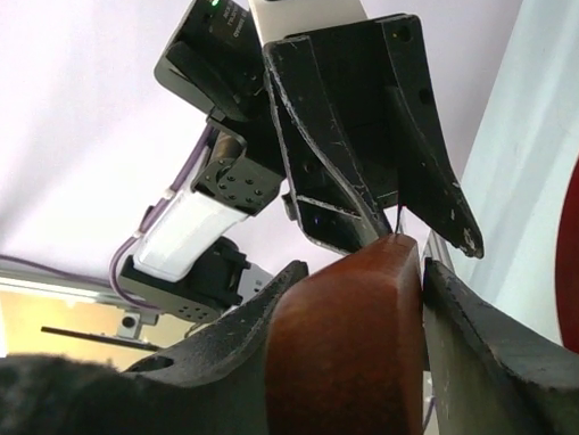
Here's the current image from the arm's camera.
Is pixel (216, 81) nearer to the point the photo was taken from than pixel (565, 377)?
no
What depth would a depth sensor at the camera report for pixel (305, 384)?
roughly 8.2 centimetres
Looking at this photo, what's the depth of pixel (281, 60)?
roughly 22.3 centimetres
